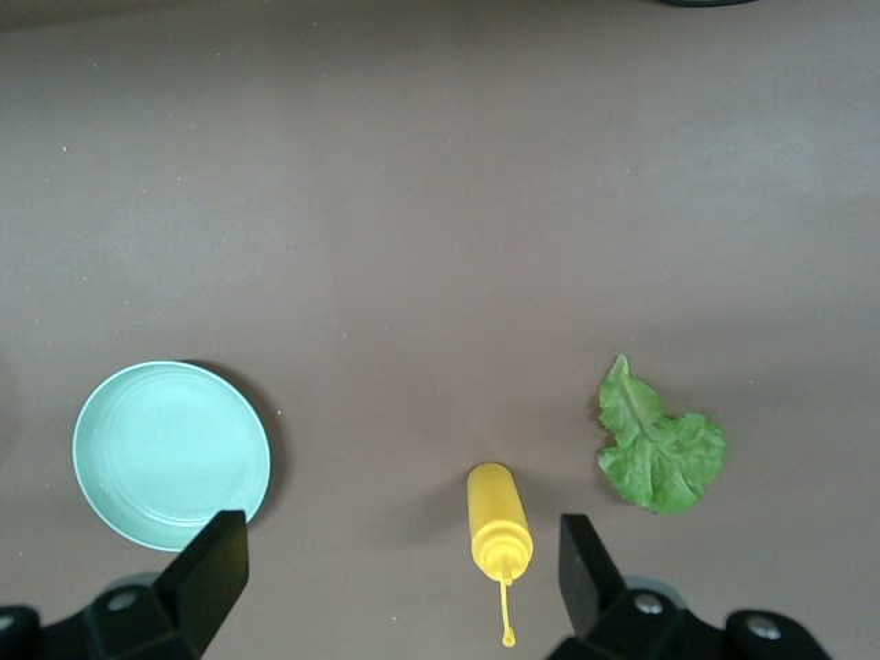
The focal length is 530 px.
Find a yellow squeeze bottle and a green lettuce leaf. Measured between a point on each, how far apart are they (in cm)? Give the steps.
Yellow squeeze bottle: at (502, 549), depth ≈ 40.2 cm
Green lettuce leaf: at (664, 459), depth ≈ 53.2 cm
Difference in the image plane ≈ 18.1 cm
Depth difference = 53.2 − 40.2 = 13.0 cm
Straight-line distance = √(difference in the image plane² + depth difference²) = √(18.1² + 13.0²) = 22.3 cm
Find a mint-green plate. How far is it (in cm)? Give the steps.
Position in the image: (169, 440)
Edge pixels: (83, 489), (256, 413)
Size in the image = √((256 − 83)² + (489 − 413)²) = 189 px
True size ≈ 19.5 cm
Distance from the camera = focal length × true size ÷ size in the image = 530 × 19.5 ÷ 189 = 54.7 cm
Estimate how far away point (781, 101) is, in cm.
49.6
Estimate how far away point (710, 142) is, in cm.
50.2
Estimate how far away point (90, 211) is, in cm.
52.0
